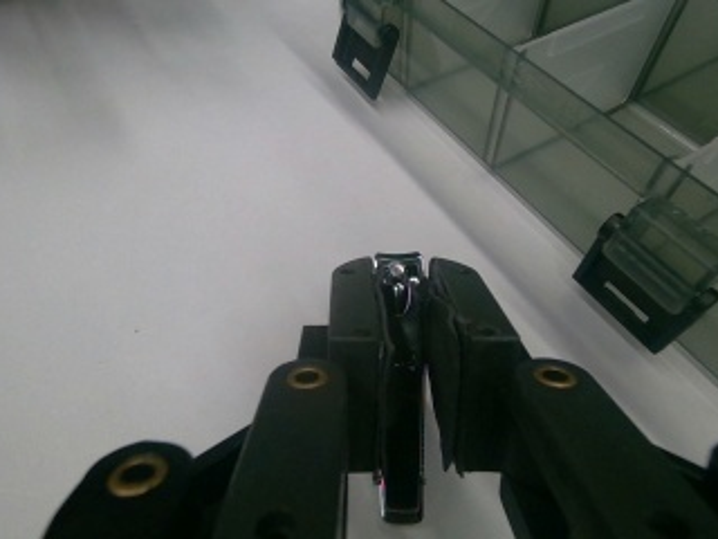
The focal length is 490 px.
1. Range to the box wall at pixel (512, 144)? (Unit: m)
Roughly 0.136 m from the viewpoint.
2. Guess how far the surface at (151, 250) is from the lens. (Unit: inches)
The surface at (151, 250) sits about 5.7 in away.
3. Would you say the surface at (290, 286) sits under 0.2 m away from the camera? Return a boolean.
True
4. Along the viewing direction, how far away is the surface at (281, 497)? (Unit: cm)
4.7 cm from the camera.
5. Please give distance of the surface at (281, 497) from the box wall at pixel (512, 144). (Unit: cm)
Approximately 11.7 cm.
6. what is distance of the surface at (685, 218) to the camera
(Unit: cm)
The surface at (685, 218) sits about 9.5 cm away.
